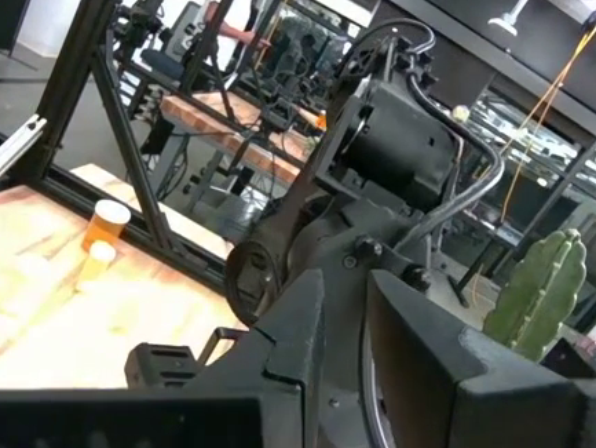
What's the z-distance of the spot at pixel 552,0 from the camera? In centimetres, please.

392.7 centimetres

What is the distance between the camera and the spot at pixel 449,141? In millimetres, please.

250 millimetres

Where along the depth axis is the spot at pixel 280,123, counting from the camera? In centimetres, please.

194.4 centimetres

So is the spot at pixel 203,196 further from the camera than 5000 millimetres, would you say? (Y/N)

N

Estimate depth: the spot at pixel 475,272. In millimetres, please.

4524 millimetres

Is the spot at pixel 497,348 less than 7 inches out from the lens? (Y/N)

Y

